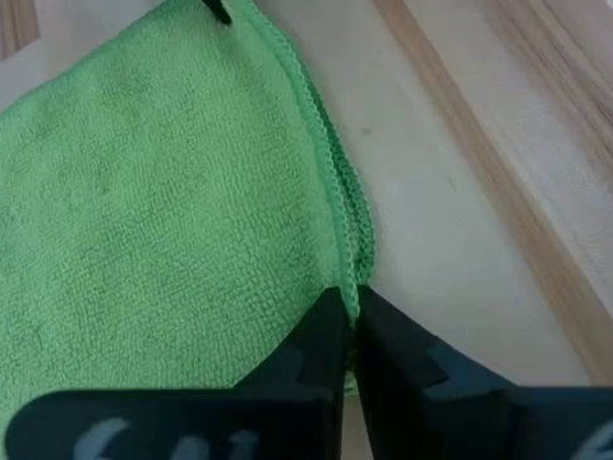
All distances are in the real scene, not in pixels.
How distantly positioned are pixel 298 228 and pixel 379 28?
7.0cm

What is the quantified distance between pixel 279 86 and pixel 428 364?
0.11 meters

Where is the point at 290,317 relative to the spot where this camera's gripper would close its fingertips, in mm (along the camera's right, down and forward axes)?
(-15, 5, 8)

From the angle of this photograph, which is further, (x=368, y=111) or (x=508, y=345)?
(x=368, y=111)

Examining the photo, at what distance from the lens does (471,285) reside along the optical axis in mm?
105

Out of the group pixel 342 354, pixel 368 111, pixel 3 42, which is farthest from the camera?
pixel 3 42

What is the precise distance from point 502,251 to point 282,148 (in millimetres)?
72

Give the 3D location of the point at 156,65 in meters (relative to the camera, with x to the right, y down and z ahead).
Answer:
(-0.058, -0.063, 0.158)

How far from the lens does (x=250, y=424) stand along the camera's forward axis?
3.5cm

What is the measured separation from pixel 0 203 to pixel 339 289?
140mm

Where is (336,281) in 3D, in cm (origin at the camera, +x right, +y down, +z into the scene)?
(0.8, 1.4, 11.5)

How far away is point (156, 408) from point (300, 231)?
0.09 m

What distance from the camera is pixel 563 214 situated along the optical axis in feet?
0.34

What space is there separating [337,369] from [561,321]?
63 mm

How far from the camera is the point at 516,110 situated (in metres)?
0.11

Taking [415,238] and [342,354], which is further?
[415,238]

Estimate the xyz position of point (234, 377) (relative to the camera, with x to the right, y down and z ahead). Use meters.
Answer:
(-0.021, 0.042, 0.117)

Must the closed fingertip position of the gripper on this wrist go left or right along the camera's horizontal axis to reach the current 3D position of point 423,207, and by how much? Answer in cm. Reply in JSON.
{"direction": "right", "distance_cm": 2.2}

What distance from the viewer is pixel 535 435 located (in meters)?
0.04

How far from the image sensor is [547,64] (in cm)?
11.3

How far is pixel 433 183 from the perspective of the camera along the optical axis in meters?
0.12

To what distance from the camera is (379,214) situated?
0.12 meters

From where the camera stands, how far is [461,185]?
112 mm

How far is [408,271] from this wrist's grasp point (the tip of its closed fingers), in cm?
1.9

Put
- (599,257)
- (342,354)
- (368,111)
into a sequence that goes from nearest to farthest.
(342,354) → (599,257) → (368,111)

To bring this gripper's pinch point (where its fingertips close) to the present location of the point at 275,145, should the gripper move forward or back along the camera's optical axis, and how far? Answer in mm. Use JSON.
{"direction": "forward", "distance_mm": 25}

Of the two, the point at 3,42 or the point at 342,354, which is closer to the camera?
the point at 342,354
